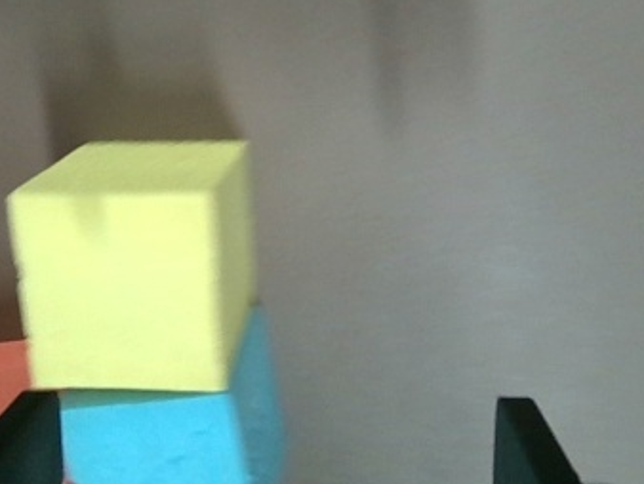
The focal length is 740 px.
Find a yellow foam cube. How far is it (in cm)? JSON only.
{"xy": [132, 233], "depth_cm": 20.7}
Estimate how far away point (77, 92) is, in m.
0.261
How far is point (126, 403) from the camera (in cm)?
21.9
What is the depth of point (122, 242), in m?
0.208
